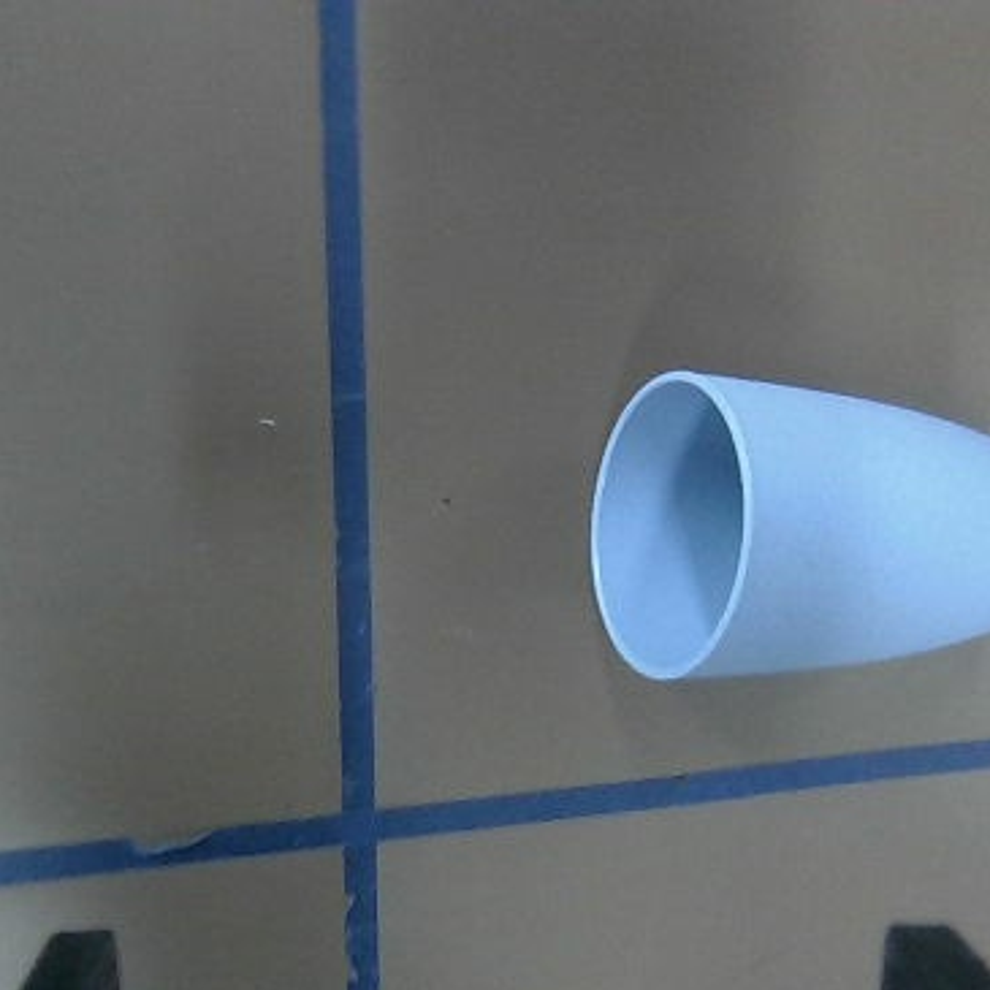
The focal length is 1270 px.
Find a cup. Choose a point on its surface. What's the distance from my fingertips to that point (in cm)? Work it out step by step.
Where the fingertips would meet: at (498, 954), depth ≈ 15.9 cm
Cup: at (779, 527), depth ≈ 29.8 cm
Ahead = object depth - fingertip depth = 29.8 - 15.9 = 13.9 cm
Right of the fingertips ≈ 7.6 cm
Down from the fingertips ≈ -6.7 cm
Total distance = √(ahead² + right² + down²) = √(13.9² + 7.6² + (-6.7)²) = 17.2 cm
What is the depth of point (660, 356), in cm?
35.7
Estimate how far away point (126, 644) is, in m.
0.34
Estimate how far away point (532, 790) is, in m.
0.38
